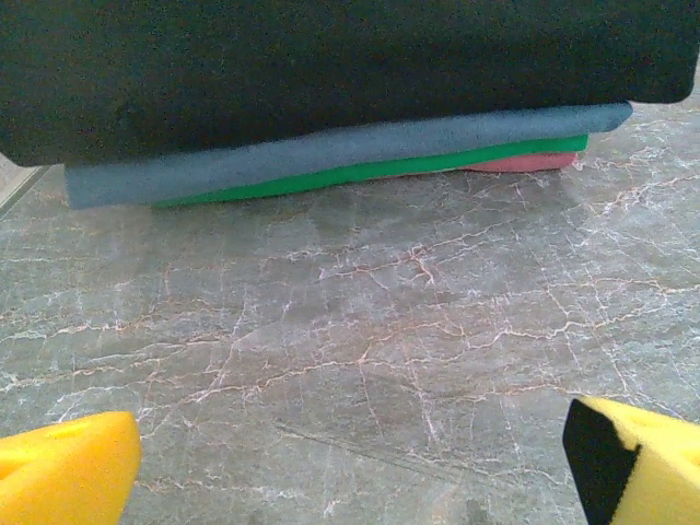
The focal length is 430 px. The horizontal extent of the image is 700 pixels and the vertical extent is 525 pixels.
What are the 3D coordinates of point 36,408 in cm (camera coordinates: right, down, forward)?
(-11.9, 5.6, 16.4)

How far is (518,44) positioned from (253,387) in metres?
0.163

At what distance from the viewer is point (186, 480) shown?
0.477 ft

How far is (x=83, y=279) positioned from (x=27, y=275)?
30 millimetres

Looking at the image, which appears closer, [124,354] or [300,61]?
[300,61]

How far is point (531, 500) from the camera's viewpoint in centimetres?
13.6

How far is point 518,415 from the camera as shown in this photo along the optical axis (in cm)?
15.2

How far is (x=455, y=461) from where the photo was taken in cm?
14.4

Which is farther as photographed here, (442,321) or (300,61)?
(442,321)

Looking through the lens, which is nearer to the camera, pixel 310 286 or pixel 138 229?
pixel 310 286

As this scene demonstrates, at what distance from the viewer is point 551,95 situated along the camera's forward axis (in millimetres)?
167

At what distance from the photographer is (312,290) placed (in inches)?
7.49

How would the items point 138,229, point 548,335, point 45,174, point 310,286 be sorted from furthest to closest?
point 45,174
point 138,229
point 310,286
point 548,335

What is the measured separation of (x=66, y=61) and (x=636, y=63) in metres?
0.210

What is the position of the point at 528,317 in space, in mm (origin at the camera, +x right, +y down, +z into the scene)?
(75, 22, 175)

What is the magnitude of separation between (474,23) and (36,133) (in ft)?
0.547

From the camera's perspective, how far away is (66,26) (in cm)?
15.0

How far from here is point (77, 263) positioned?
0.208 meters

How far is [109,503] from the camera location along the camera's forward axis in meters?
0.083

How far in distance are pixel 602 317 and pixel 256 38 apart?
171 mm

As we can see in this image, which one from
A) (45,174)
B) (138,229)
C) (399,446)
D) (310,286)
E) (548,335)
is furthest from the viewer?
(45,174)

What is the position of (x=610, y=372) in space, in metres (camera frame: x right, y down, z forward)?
(0.099, 0.041, 0.159)

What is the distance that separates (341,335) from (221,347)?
49 mm
